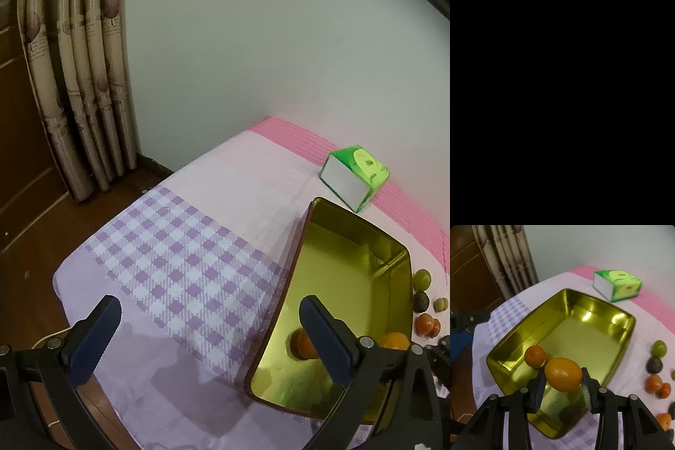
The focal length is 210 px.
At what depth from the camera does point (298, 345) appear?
17.8 centimetres

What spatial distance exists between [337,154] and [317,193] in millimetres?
76

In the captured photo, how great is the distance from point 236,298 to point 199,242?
3.10 inches

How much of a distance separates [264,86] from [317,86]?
14.4 centimetres

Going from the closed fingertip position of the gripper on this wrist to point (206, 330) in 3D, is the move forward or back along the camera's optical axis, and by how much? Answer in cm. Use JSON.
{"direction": "forward", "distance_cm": 6.0}

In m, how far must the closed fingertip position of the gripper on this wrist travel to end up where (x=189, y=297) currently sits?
0.09

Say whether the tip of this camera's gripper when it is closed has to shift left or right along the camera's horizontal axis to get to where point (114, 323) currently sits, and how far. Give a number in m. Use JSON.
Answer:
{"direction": "left", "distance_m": 0.046}

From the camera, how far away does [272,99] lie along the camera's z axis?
0.49 metres

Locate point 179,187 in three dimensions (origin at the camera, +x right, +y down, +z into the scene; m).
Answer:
(-0.065, -0.055, 0.300)

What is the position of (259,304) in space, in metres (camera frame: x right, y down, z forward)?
(0.037, 0.083, 0.210)

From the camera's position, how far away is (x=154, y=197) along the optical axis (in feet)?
0.92

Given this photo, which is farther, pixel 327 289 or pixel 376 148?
pixel 376 148

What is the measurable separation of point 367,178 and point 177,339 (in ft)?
1.14

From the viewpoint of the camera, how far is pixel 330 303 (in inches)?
8.52

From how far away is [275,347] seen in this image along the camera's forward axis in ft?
0.60

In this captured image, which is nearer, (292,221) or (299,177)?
(292,221)

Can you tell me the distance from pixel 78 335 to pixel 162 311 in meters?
0.14

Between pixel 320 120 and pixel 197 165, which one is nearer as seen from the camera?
pixel 197 165

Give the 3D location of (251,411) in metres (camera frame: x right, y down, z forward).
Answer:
(0.029, 0.171, 0.141)

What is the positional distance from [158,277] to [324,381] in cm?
21.5

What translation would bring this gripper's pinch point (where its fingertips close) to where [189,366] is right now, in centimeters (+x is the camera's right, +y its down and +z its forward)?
(-2.2, 8.9, 3.6)

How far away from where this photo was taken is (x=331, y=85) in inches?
14.55

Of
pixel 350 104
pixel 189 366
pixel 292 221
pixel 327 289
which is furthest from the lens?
pixel 350 104

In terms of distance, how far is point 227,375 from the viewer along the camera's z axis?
0.534 feet

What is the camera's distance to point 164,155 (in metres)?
0.93

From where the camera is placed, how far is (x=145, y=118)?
2.720 feet

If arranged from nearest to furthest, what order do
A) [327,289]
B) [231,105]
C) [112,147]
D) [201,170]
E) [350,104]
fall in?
[327,289], [201,170], [350,104], [231,105], [112,147]
